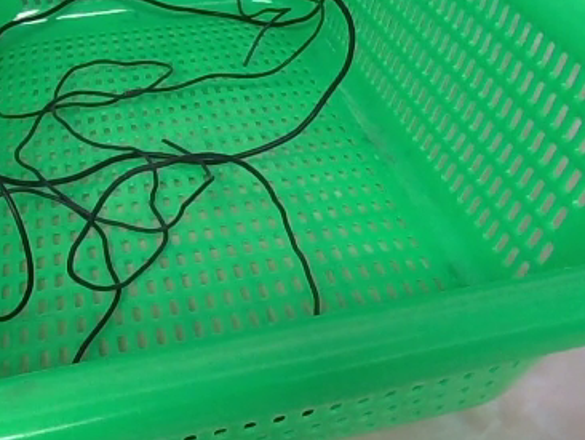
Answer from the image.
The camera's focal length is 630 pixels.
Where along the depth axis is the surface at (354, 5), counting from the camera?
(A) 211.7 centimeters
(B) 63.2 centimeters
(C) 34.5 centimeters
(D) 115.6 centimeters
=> (C) 34.5 centimeters
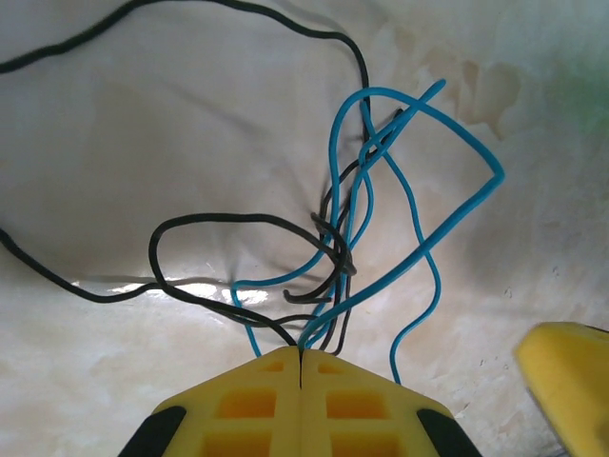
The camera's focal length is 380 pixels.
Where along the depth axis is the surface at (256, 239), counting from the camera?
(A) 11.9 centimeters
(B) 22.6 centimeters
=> (A) 11.9 centimeters
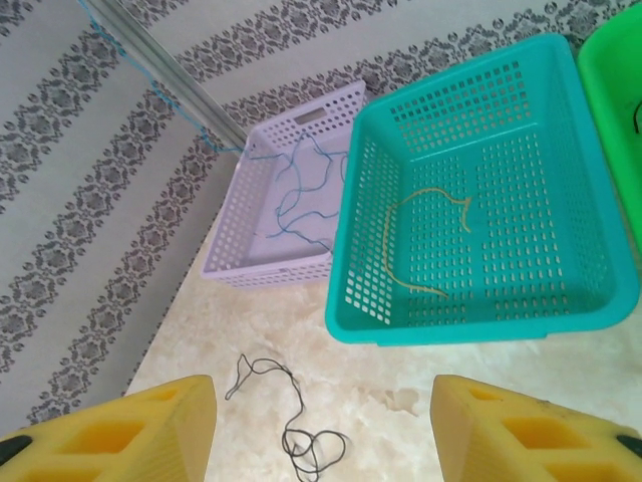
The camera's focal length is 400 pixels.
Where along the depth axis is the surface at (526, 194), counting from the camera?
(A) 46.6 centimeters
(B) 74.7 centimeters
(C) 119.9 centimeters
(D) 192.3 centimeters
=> (A) 46.6 centimeters
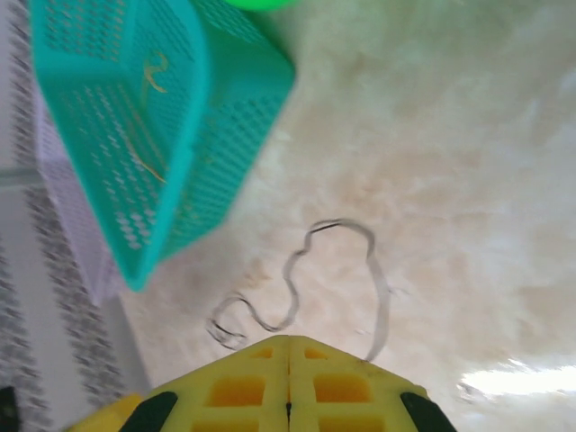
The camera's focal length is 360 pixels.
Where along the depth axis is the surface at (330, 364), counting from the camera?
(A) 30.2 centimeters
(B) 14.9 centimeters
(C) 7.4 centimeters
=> (C) 7.4 centimeters
